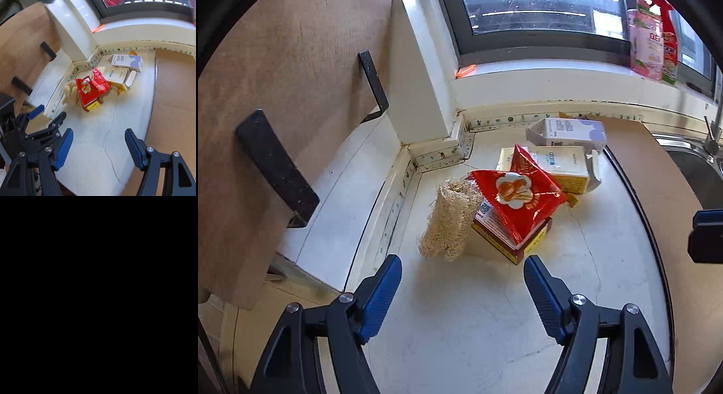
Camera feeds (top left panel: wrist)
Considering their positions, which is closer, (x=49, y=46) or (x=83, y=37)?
(x=49, y=46)

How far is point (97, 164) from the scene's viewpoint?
0.196m

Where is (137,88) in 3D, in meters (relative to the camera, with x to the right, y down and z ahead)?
(0.111, -0.029, 0.261)

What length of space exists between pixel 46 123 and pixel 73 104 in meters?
0.153

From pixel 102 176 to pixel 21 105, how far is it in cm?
31.2

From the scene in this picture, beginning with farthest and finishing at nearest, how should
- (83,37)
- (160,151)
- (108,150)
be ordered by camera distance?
(83,37) → (108,150) → (160,151)

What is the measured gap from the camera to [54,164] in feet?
0.188

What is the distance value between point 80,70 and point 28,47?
0.266 m

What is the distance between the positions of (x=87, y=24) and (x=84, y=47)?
0.115 m

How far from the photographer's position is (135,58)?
22.4 centimetres

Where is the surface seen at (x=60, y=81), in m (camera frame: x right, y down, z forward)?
(-0.164, -0.074, 0.397)

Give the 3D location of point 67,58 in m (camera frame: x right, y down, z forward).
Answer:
(-0.140, -0.182, 0.407)

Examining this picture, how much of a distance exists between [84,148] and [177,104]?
0.266m

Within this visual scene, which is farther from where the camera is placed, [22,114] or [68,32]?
[68,32]

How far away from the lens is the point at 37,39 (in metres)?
0.220

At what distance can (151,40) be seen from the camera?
0.287m

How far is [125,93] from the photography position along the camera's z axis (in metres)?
0.270

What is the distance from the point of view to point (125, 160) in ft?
0.575

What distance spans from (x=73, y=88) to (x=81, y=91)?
1.04 inches

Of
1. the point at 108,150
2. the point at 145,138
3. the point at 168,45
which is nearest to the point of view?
the point at 145,138

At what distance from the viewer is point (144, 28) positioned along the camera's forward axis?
0.852ft

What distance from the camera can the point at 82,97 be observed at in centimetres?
27.5

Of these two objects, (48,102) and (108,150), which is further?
(48,102)
